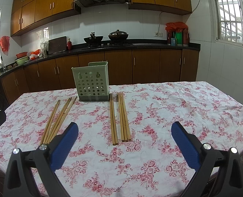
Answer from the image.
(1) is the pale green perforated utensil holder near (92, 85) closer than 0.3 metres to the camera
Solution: no
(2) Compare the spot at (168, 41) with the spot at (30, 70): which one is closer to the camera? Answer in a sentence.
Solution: Measured from the camera, the closer of the spot at (168, 41) and the spot at (30, 70) is the spot at (30, 70).
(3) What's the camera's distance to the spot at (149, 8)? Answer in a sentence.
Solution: Relative to the camera, the spot at (149, 8) sits at a depth of 1.51 metres.
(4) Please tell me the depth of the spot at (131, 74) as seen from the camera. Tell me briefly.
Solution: The depth of the spot at (131, 74) is 1.61 metres.
